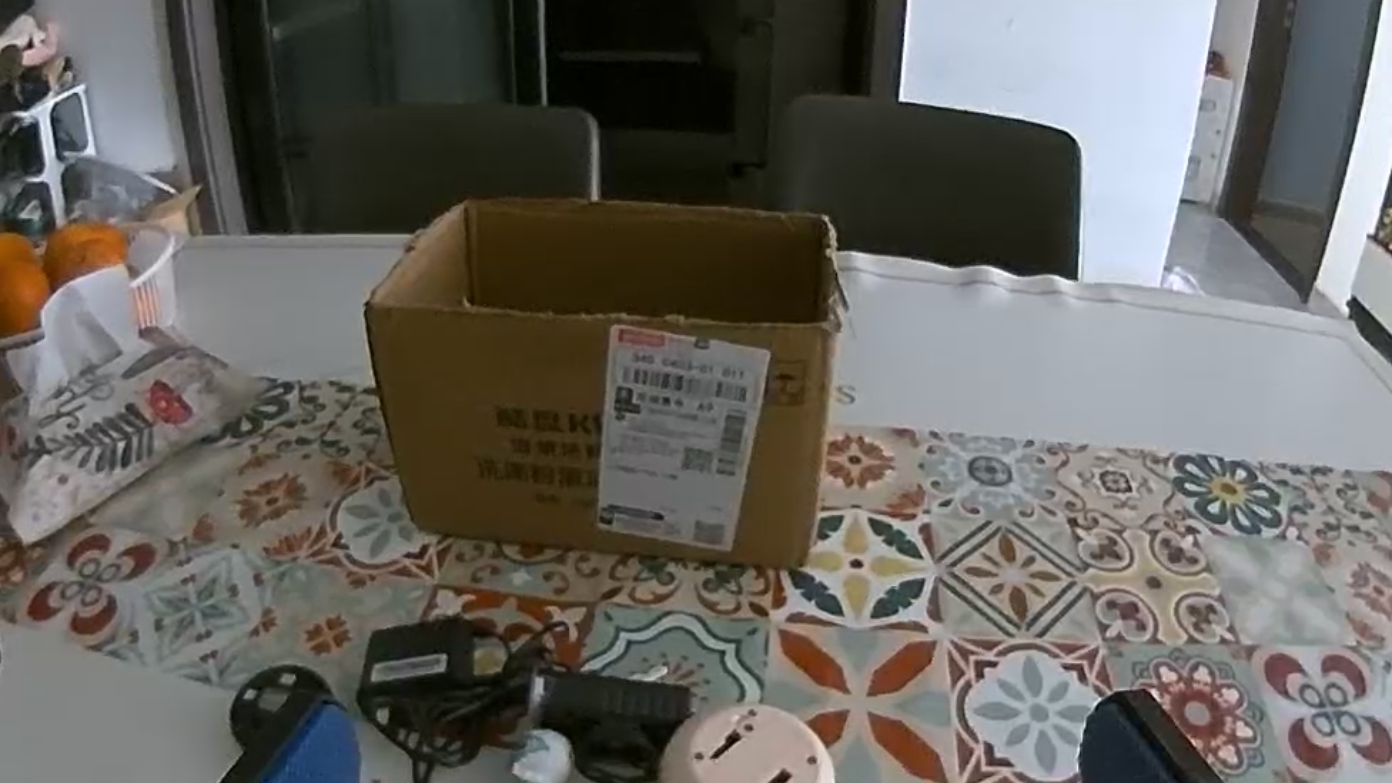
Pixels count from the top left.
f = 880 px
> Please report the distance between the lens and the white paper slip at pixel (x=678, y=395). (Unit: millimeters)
416 mm
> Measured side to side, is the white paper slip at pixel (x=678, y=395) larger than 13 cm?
No
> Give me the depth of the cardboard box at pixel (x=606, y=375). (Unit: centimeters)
41.2 cm
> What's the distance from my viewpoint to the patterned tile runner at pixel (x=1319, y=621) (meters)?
0.446 m
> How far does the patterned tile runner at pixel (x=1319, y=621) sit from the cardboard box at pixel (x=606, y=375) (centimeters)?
45.0 cm
